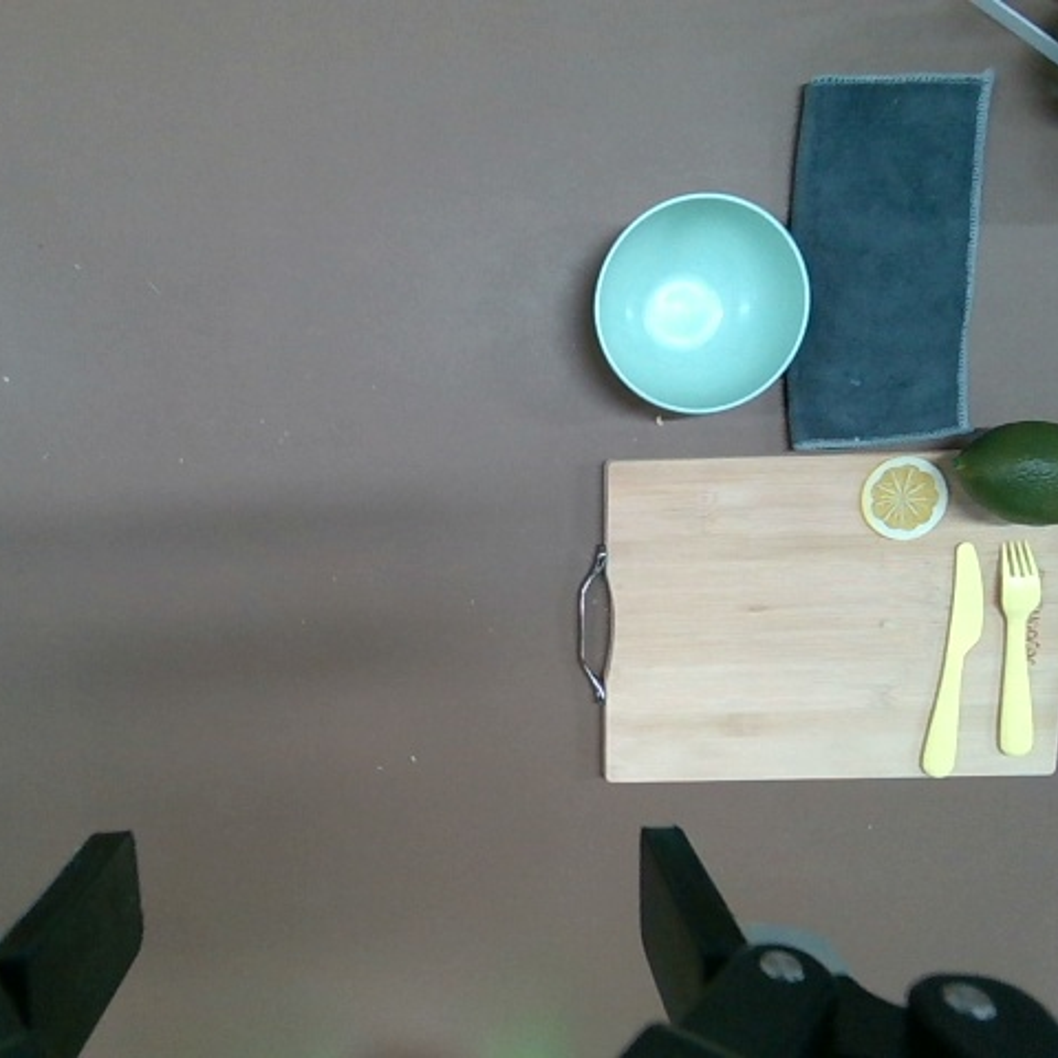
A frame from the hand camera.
Suppose a sheet of paper hides the photo's left half. Would most of the wooden cutting board near [779, 633] be hidden? -> no
Is the wooden cutting board near [779, 633] more or less of a hazard to an arm working on the right side of the view than to one on the left? -> more
